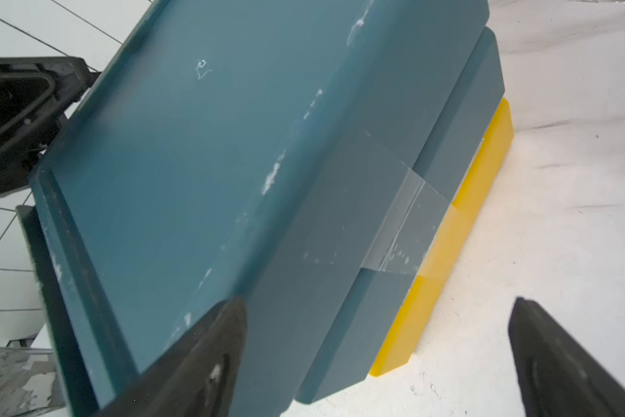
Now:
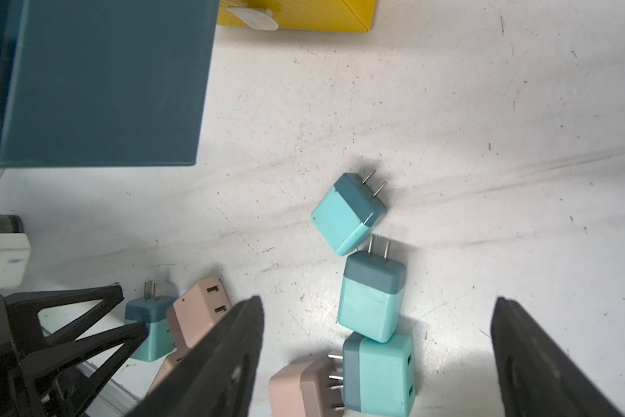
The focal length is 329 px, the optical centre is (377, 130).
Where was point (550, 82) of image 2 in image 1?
out of view
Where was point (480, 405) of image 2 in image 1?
out of view
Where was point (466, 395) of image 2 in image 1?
out of view
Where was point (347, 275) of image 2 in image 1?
out of view
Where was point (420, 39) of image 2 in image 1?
out of view
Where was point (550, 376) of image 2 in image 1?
on the gripper
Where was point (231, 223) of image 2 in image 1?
out of view
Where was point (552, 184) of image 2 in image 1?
out of view
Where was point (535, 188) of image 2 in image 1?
out of view
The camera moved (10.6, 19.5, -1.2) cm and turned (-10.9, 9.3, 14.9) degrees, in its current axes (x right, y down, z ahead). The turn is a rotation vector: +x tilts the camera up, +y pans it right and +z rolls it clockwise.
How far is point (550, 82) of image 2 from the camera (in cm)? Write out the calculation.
Same point in image 1: out of view, so can't triangulate
Depth ≈ 22.8 cm
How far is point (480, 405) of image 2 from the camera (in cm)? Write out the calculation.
Same point in image 1: out of view, so can't triangulate
Depth ≈ 21.7 cm
